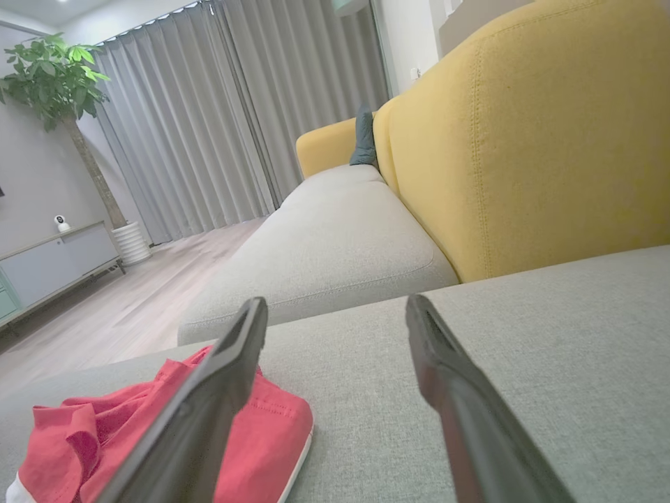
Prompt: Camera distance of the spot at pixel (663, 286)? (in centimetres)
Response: Looks like 31.0 cm.

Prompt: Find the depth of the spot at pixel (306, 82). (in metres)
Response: Approximately 3.483 m.

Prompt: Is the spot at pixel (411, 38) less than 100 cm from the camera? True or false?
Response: False

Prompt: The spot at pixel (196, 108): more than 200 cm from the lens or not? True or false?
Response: True

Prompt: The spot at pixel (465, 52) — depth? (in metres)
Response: About 0.500 m.

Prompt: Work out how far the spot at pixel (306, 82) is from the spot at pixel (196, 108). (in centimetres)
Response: Approximately 114.2 cm.

